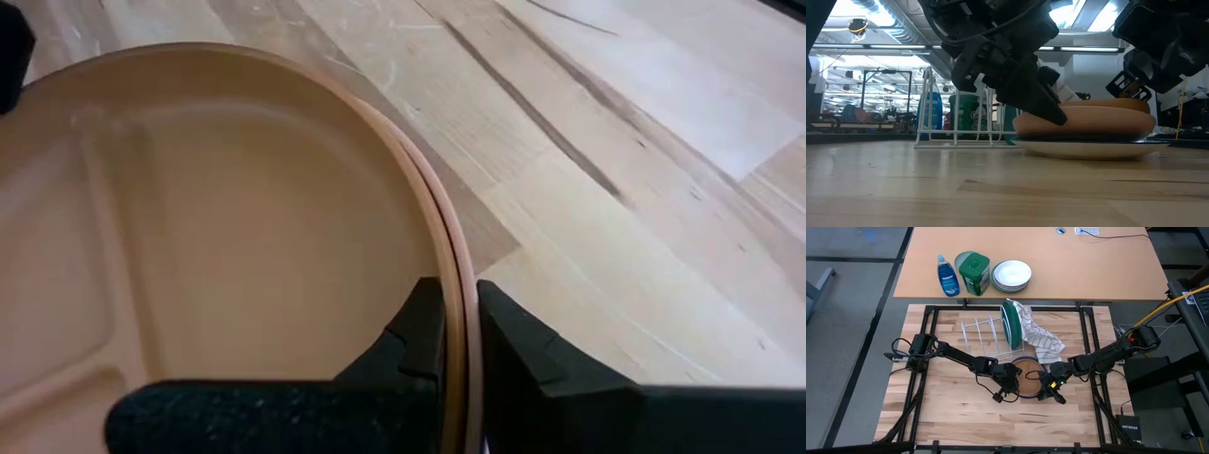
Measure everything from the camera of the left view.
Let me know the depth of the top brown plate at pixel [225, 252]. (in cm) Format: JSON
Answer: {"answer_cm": 13.7}
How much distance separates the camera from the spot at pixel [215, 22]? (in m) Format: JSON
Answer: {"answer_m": 0.252}
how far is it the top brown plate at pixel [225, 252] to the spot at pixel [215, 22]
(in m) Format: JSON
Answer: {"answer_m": 0.188}
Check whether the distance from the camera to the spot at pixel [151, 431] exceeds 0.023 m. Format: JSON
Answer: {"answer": true}
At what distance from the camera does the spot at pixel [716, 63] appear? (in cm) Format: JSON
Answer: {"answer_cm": 19.2}
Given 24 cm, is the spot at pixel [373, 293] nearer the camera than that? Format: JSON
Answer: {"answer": true}
